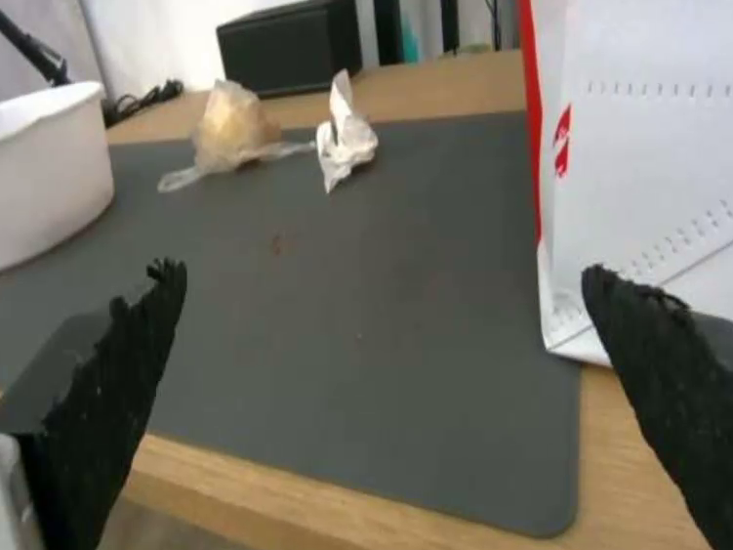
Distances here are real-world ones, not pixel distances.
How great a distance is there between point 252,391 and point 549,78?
0.186 meters

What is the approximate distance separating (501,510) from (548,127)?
0.123 m

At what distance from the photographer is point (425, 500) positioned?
193mm

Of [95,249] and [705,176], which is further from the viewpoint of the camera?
[95,249]

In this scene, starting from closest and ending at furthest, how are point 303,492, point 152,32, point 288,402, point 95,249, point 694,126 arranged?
point 694,126
point 303,492
point 288,402
point 95,249
point 152,32

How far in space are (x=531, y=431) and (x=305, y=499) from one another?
10.1 cm

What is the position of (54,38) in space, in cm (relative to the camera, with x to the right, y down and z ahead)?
(-69.4, -39.4, 101.1)

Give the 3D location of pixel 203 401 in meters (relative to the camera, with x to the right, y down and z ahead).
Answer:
(-0.090, 0.052, 0.254)

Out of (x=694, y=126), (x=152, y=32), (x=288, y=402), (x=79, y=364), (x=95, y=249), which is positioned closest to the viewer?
(x=79, y=364)

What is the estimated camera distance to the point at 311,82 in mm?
743

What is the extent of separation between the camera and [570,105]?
19.6cm

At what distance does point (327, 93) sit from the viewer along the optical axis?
28.75 inches

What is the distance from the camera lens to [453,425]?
21.8cm

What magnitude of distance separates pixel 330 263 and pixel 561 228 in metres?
0.169

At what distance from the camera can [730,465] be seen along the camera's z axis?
0.267 ft

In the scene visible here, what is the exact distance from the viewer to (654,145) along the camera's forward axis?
7.07 inches

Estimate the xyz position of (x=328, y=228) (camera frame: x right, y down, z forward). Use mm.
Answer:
(-31, -28, 380)

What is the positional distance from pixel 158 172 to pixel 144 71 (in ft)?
1.917

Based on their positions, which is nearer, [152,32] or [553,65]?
[553,65]

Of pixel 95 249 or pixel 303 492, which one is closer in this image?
pixel 303 492

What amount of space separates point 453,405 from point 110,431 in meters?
0.170

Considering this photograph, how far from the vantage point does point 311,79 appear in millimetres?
742

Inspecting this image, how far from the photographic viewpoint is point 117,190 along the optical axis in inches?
20.79
